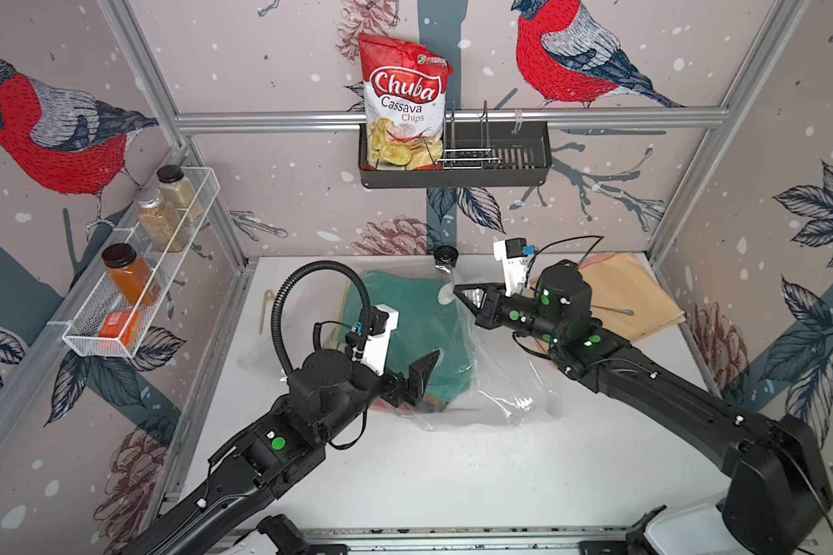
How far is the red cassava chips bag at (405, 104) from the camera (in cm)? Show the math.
Opposite edges: (405, 40), (405, 169)
Physical size ~ 23.3 cm
Size in pixels = 169 - 40 = 129 px
Focal length ~ 430 px
Distance from the camera = focal length * physical size / size in pixels = 430 * 23.3 / 129 = 77.7 cm
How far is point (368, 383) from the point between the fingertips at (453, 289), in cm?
24.8
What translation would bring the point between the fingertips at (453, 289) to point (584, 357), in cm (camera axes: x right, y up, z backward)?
16.7, -9.5, 16.9
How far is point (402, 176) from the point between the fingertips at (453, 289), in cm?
30.5
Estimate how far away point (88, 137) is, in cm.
74.8
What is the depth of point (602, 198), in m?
1.177
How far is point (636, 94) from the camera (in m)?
0.952
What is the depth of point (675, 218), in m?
1.154
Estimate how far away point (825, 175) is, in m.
0.736
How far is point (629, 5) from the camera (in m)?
0.822
